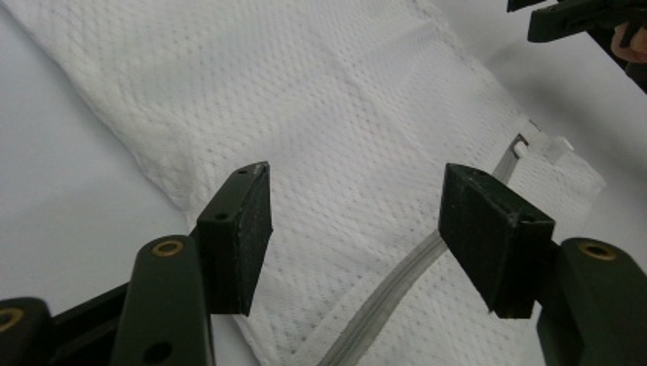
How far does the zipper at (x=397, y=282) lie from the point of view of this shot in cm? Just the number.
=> 17.3
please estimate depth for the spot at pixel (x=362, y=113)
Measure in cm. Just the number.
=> 21.1
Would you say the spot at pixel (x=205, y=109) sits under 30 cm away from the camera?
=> yes
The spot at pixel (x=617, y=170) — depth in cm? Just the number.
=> 32.0
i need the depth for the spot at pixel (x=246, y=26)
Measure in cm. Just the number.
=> 20.0
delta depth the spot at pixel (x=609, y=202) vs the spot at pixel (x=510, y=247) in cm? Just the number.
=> 22.1
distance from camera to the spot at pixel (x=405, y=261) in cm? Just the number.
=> 18.0
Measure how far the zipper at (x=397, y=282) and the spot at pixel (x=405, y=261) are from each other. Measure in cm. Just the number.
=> 1.3
